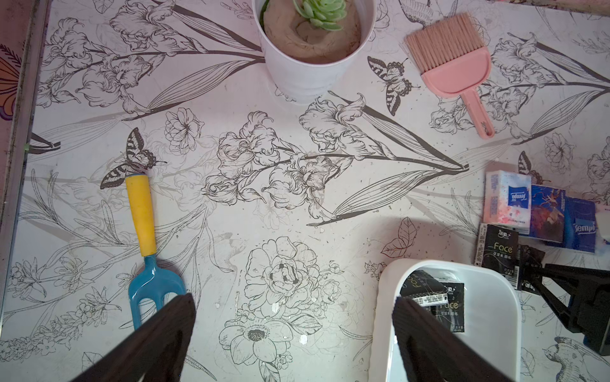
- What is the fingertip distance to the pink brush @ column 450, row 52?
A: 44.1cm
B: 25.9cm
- A
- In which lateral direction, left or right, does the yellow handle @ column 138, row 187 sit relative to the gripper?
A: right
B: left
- B
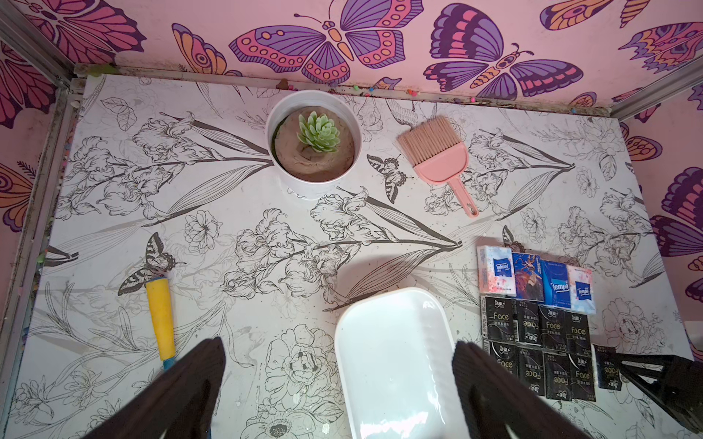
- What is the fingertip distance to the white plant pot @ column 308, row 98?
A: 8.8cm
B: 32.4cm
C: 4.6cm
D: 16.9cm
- B
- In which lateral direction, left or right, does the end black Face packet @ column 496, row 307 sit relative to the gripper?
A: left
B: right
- B
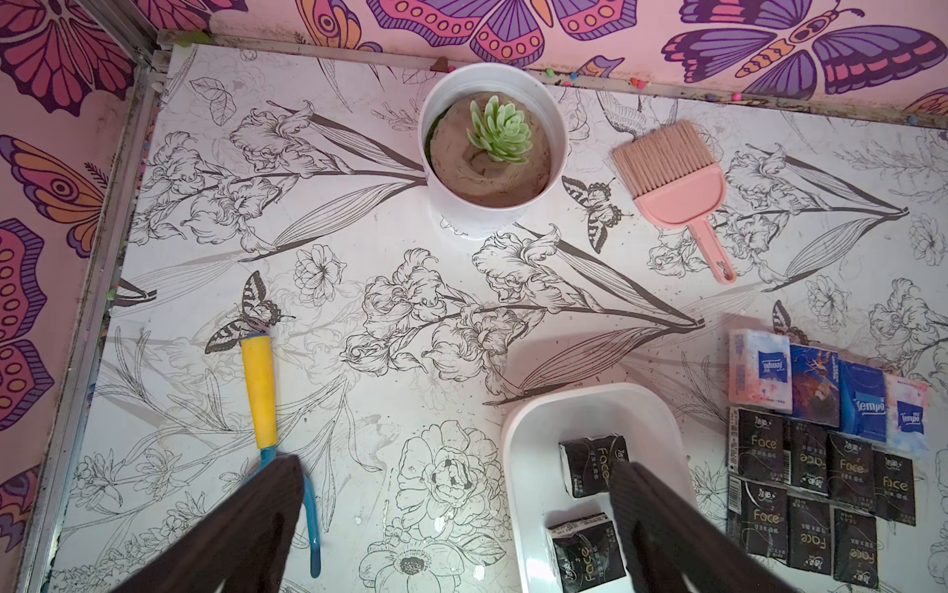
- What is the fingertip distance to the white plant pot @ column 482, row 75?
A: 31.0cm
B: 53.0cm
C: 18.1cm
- A
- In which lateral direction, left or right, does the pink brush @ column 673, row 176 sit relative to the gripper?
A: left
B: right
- B
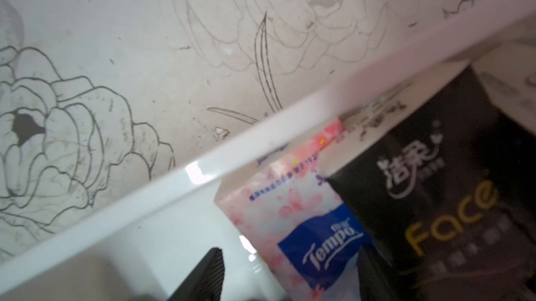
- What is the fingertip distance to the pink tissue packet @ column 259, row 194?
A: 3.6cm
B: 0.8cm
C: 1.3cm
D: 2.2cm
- A
